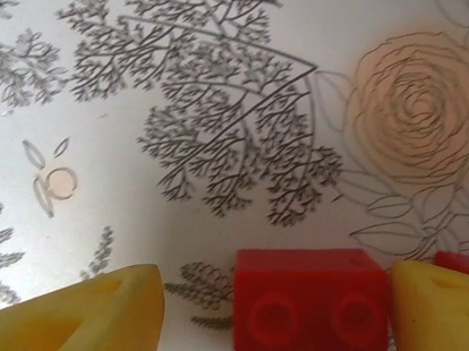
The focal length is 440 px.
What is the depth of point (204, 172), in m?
0.107
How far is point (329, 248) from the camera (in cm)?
10.8
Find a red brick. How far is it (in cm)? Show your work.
Location: (307, 319)
Opposite edges: (233, 318), (389, 318)
Size in pixels = 389 - 233 = 156 px
True size ~ 3.1 cm
Distance from the camera = focal length * true size / size in pixels = 440 * 3.1 / 156 = 8.7 cm
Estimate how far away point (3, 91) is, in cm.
10.6
